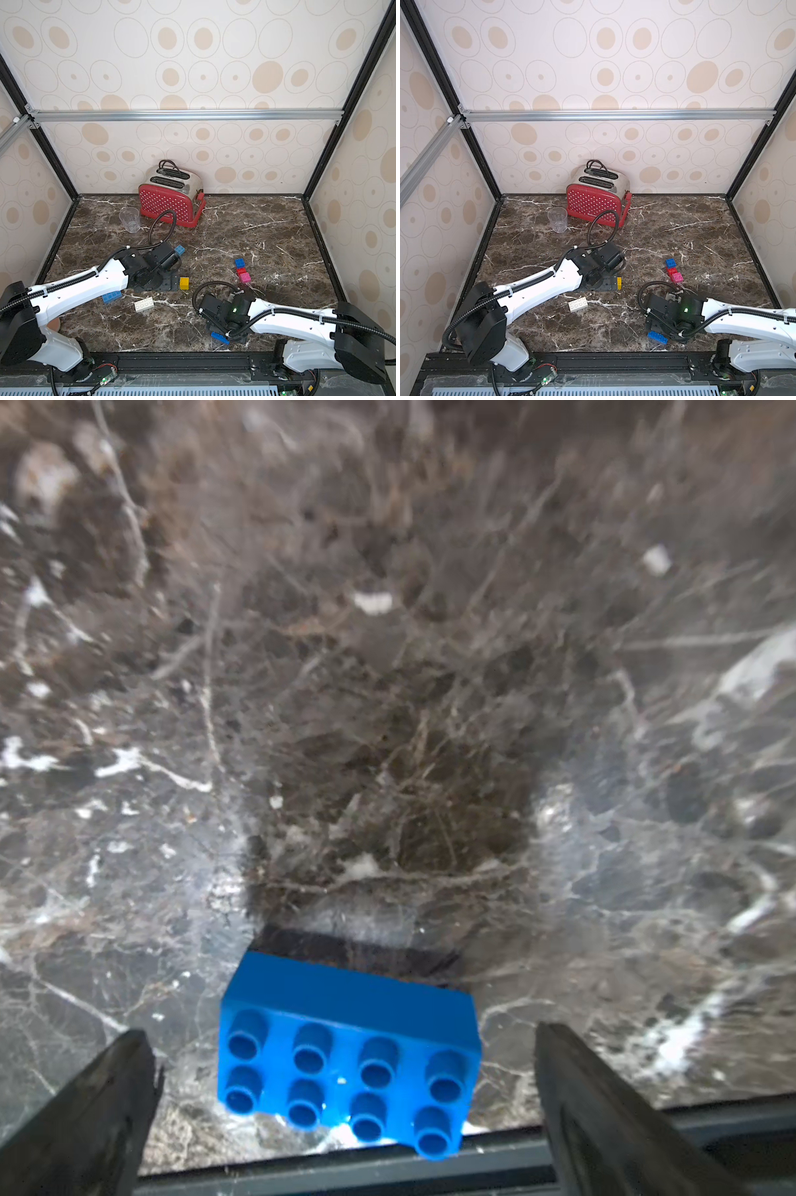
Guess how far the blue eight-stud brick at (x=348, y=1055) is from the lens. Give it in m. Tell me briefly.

Around 0.109 metres.

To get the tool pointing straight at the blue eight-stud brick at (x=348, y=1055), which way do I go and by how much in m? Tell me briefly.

The move is 0.000 metres right and 0.013 metres down.

